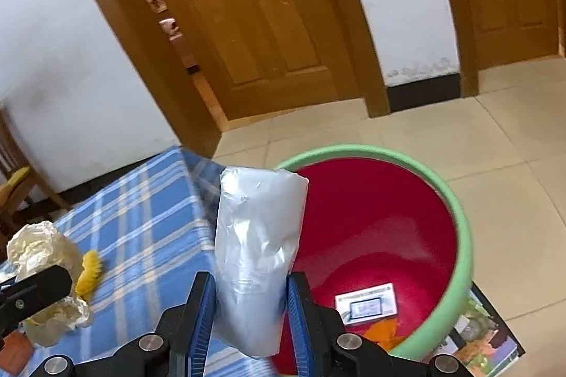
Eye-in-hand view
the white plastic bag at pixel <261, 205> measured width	2.8 cm
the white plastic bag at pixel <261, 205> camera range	11.3 cm
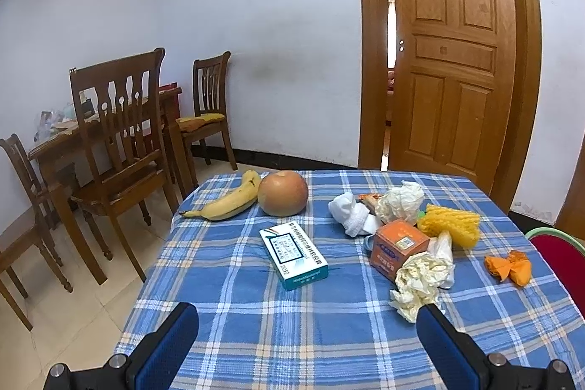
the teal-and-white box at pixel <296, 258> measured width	5.0 cm
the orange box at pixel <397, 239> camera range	25.0 cm
